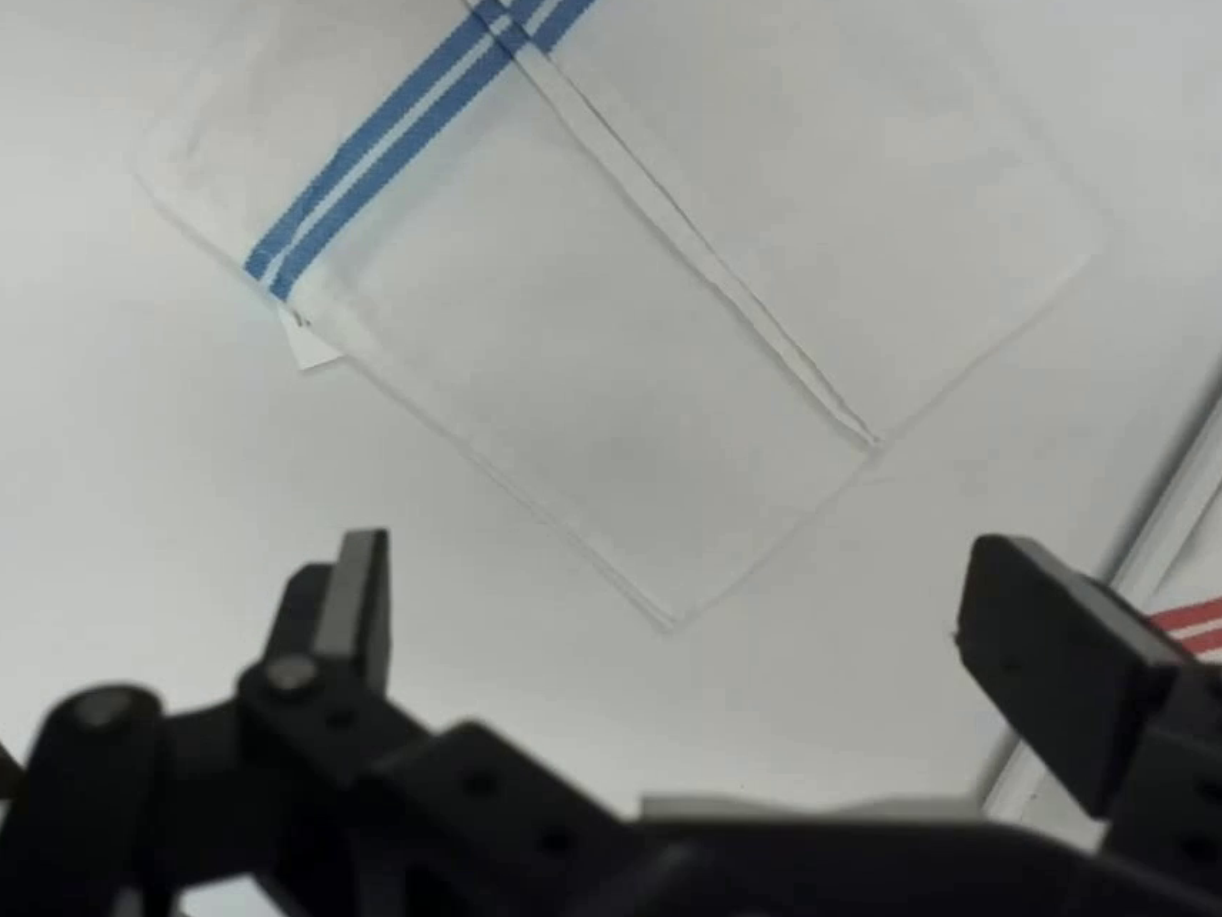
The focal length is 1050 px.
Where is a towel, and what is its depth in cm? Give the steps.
Pixel: (363, 157)
Opposite edges: (229, 28), (811, 510)
Apparent span = sqrt((811 - 229)^2 + (510 - 28)^2) = 756 px
Physical span: about 34.0 cm
Depth = focal length * physical span / apparent span = 1050 * 34.0 / 756 = 47.2 cm
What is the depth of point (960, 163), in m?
0.452
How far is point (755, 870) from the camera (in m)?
0.090
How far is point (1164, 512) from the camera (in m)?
0.510
